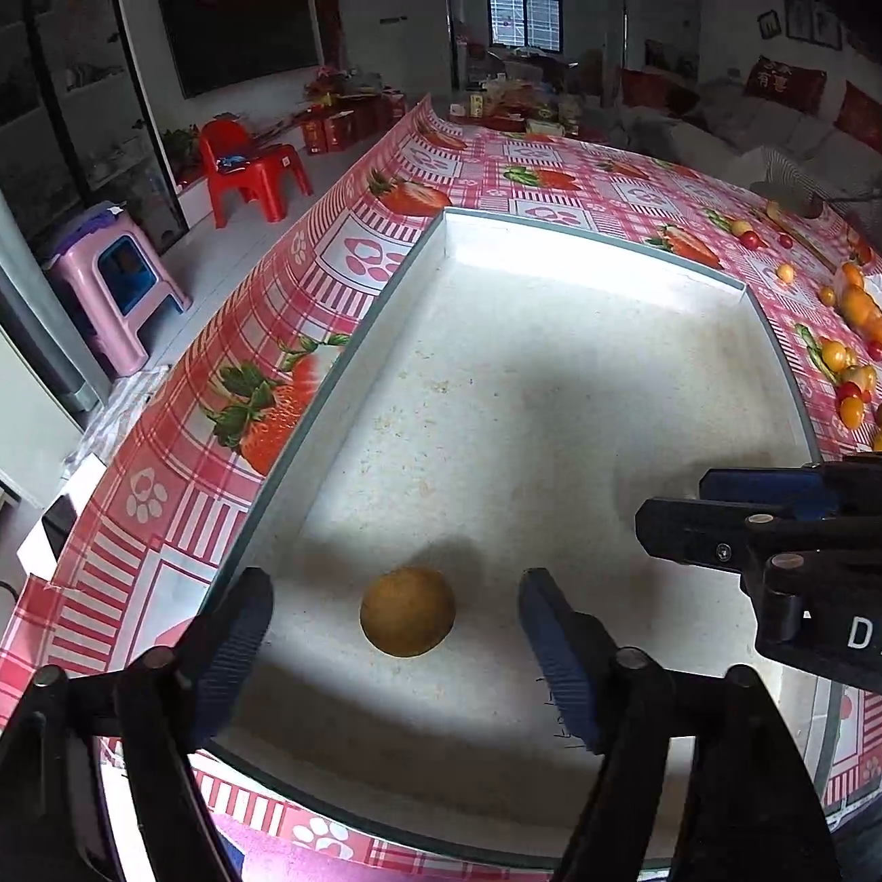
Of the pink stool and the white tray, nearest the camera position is the white tray.
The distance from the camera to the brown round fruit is 10.5 cm.
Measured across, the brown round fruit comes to 2.6 cm.
